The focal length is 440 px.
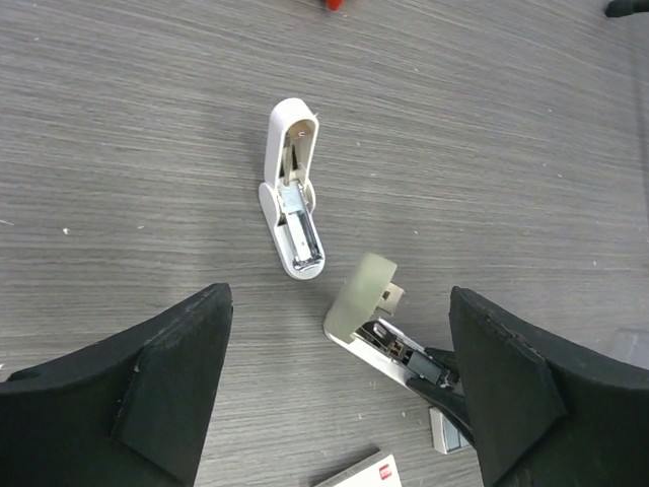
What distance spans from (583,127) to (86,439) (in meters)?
0.492

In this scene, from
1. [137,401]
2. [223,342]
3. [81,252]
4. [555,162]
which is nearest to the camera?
[137,401]

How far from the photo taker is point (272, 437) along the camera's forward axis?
0.881 ft

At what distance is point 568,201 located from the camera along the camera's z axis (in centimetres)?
40.4

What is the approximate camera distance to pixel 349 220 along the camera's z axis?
309 mm

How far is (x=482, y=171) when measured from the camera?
1.197 feet

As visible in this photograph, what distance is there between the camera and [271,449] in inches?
10.53

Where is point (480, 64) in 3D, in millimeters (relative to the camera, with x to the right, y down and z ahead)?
(139, -159, 382)

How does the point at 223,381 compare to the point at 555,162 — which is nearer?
the point at 223,381

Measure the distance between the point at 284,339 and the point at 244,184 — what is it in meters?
0.102

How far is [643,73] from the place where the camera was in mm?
488

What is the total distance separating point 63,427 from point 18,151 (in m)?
0.227

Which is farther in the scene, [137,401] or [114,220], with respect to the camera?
[114,220]

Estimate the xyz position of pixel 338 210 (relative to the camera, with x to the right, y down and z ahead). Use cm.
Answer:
(1.0, -2.3, 30.7)

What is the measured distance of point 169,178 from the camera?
0.266 metres

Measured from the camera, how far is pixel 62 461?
0.064 m

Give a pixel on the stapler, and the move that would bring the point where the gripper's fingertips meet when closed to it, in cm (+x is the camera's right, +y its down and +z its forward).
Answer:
(369,298), offset (2.0, 1.1, 8.7)

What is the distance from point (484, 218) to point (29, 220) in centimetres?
31.3
